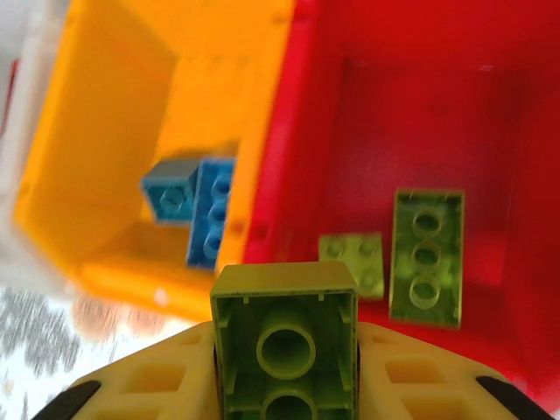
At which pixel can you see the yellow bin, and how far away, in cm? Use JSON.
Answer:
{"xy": [114, 131], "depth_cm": 19.8}

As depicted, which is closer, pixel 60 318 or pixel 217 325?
pixel 217 325

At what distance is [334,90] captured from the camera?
18.5 cm

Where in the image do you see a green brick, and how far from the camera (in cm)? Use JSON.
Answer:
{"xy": [284, 341], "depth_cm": 8.1}

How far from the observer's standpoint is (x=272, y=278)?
0.08 metres

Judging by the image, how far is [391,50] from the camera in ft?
0.58

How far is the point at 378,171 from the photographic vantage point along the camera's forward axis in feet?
0.63

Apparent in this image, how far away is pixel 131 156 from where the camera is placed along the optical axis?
0.21 meters

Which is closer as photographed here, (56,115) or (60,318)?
(56,115)

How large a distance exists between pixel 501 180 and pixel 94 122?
219 millimetres

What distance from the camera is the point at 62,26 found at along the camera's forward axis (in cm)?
18.0

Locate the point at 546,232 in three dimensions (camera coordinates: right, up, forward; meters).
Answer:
(0.104, -0.009, 0.133)

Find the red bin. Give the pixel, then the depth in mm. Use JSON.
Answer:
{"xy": [302, 131], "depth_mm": 141}

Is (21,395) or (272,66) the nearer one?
(272,66)

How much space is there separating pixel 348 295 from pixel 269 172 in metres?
0.07

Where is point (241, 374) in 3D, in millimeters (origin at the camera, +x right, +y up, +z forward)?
(-10, -39, 79)

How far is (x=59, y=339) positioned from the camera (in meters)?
0.24

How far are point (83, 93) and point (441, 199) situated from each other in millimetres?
189

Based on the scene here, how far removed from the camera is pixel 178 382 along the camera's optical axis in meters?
0.07

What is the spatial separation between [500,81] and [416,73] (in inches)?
1.70
